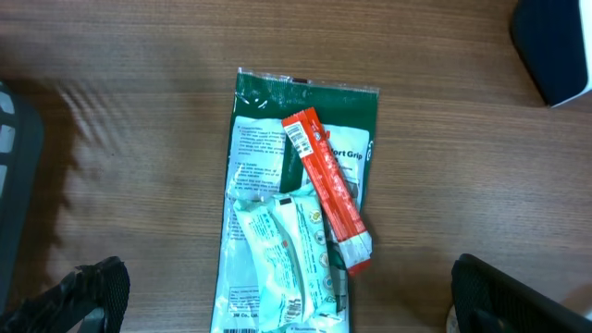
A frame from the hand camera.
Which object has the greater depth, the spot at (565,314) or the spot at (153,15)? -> The spot at (153,15).
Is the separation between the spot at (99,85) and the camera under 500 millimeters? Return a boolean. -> True
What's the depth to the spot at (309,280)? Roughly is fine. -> Approximately 255 millimeters.
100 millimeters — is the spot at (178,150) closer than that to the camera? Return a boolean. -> False
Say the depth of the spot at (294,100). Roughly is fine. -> Approximately 289 millimeters.
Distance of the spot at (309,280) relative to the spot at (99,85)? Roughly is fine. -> Approximately 271 millimeters.
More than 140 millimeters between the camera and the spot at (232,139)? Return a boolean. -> True
